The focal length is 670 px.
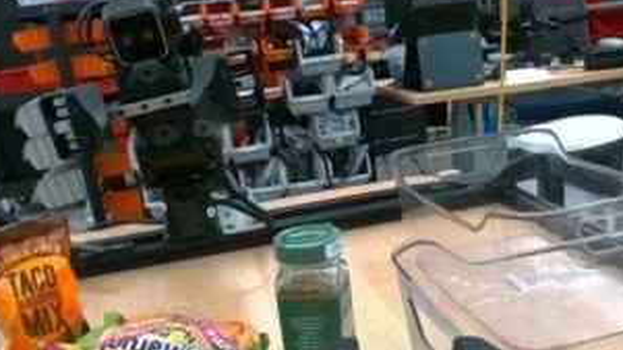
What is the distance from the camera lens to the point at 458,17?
2367 mm

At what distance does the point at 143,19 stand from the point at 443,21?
6.298ft

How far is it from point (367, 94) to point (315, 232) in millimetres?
1965

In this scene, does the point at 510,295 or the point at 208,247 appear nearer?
the point at 510,295

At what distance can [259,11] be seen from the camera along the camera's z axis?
2291mm

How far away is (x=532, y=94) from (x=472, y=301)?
2257 mm

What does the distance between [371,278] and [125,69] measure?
288 mm

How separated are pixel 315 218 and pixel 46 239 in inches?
13.30

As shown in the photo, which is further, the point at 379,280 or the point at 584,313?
the point at 379,280

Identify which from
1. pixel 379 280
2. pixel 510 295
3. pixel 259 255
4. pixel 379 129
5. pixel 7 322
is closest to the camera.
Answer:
pixel 7 322

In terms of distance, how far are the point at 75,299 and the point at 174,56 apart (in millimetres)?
222

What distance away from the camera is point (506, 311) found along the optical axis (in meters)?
0.519

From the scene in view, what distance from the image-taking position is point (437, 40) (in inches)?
93.22

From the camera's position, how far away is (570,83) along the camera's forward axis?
2386 mm

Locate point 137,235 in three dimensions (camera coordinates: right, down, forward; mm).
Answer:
(-201, 71, 782)

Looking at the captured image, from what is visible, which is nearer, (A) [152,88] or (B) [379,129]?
(A) [152,88]

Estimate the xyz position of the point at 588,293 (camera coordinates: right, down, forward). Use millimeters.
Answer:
(228, 97, 531)

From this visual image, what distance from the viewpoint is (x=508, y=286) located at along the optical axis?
562 millimetres

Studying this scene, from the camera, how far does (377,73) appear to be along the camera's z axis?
2617mm

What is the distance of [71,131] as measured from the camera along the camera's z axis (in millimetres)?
587

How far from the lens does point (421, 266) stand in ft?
2.079

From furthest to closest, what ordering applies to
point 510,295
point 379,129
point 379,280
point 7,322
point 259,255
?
1. point 379,129
2. point 259,255
3. point 379,280
4. point 510,295
5. point 7,322

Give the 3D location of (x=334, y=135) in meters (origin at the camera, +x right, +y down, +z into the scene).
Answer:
(0.083, -0.133, 2.373)
